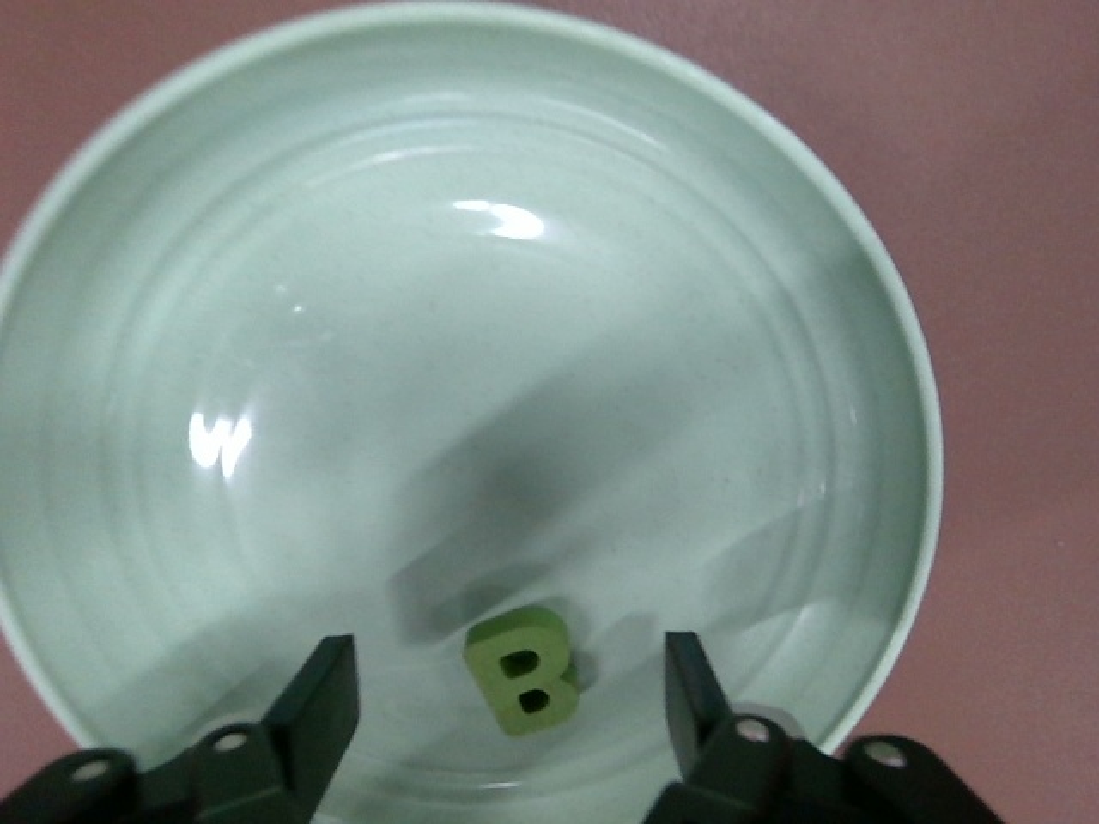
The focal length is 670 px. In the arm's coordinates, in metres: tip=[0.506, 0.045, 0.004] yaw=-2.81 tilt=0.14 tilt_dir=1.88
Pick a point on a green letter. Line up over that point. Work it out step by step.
Green letter: at (517, 651)
Where the gripper would land: (509, 656)
Gap right in the picture ≈ 0.002 m
Gap up in the picture ≈ 0.003 m
Picture right, in the arm's axes = (cos(yaw), sin(yaw)) = (cos(-2.81), sin(-2.81)) = (-0.946, -0.326)
Picture up, in the arm's axes = (-sin(yaw), cos(yaw)) = (0.326, -0.946)
Move = gap right × picture right + gap up × picture up = 0.002 × (-0.946, -0.326) + 0.003 × (0.326, -0.946) = (-0.001, -0.003) m
Target = tip + move = (0.506, 0.045) + (-0.001, -0.003) = (0.505, 0.042) m
Length of the move = √((-0.001)² + (-0.003)²) = 0.003 m
Lined up to begin with (within 0.02 m)? 0.003 < 0.02, so yes
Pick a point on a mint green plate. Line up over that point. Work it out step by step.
Mint green plate: at (433, 318)
Where the gripper would land: (509, 656)
Gap right in the picture ≈ -0.015 m
Gap up in the picture ≈ 0.082 m
Picture right, in the arm's axes = (cos(yaw), sin(yaw)) = (cos(-2.81), sin(-2.81)) = (-0.946, -0.326)
Picture up, in the arm's axes = (-sin(yaw), cos(yaw)) = (0.326, -0.946)
Move = gap right × picture right + gap up × picture up = -0.015 × (-0.946, -0.326) + 0.082 × (0.326, -0.946) = (0.041, -0.073) m
Target = tip + move = (0.506, 0.045) + (0.041, -0.073) = (0.547, -0.028) m
Length of the move = √(0.041² + (-0.073)²) = 0.084 m
Lined up to begin with (within 0.02 m)? 0.084 ≥ 0.02, so no
